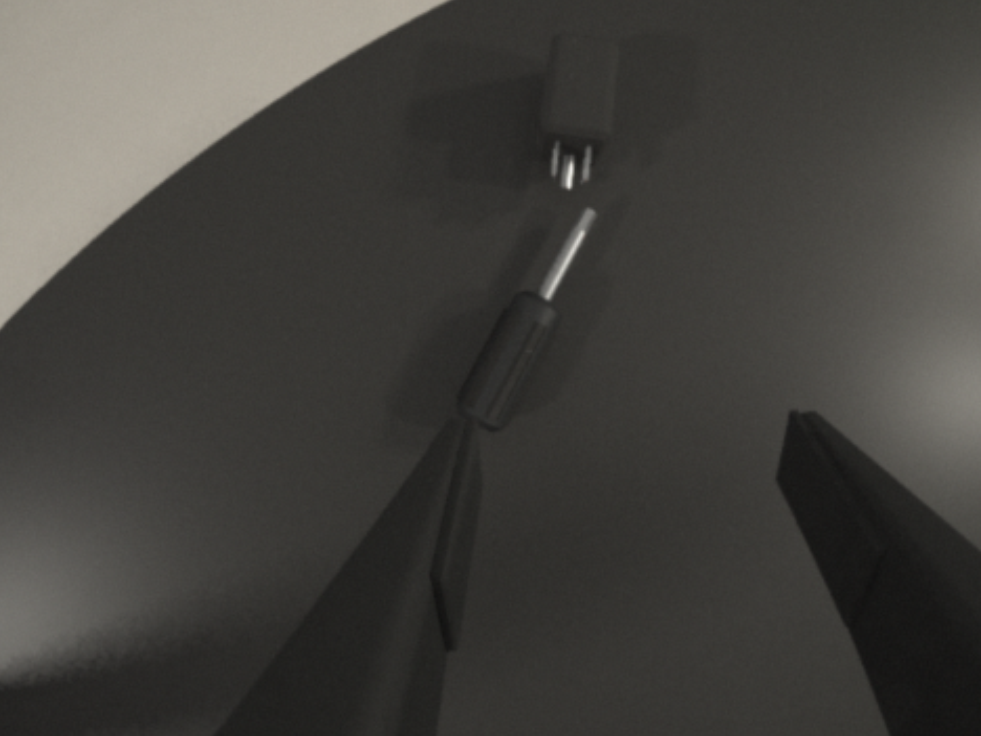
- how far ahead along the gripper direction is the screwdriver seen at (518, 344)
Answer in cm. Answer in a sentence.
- The forward offset of the screwdriver seen at (518, 344) from the gripper's fingertips along the approach axis is 10.7cm.
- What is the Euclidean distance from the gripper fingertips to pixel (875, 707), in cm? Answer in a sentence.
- Distance from the claw tips to pixel (875, 707) is estimated at 27.1cm.
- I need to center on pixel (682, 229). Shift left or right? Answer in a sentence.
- To center on pixel (682, 229), the arm must translate right.
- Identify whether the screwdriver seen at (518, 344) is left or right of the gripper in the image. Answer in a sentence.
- Aligning the TCP with the screwdriver seen at (518, 344) requires a shift to the left.
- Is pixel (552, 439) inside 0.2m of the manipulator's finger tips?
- Yes.
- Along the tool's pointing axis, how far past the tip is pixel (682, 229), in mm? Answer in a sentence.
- Along the gripper's pointing direction, pixel (682, 229) lies ahead of the fingertips by 157mm.
